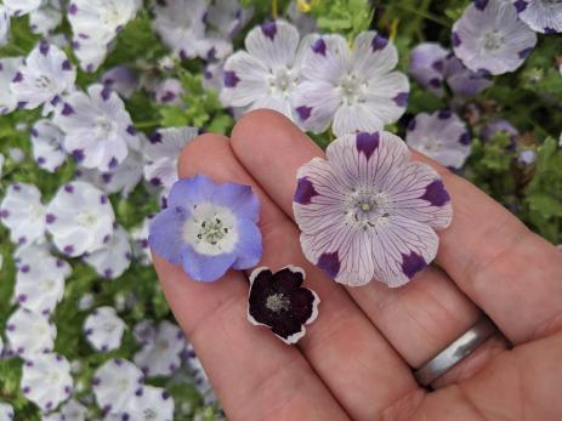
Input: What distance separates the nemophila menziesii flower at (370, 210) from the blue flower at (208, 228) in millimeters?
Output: roughly 40 millimetres
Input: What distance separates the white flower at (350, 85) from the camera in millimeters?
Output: About 256 millimetres from the camera.
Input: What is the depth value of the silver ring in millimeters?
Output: Estimated at 225 millimetres.
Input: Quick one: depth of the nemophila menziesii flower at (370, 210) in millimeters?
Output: The nemophila menziesii flower at (370, 210) sits about 230 millimetres away.
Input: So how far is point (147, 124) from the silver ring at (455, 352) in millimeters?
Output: Approximately 105 millimetres.
